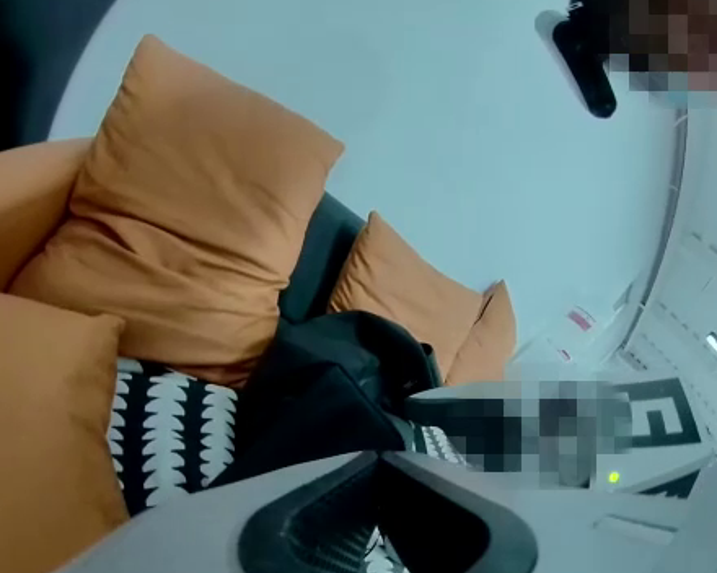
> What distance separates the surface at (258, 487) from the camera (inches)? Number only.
2.6
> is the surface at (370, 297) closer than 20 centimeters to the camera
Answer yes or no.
no
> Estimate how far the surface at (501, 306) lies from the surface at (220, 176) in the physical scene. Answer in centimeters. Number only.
99.4
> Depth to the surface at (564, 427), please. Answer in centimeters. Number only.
10.2
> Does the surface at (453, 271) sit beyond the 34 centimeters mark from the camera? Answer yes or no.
yes
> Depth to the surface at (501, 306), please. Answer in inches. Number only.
35.6
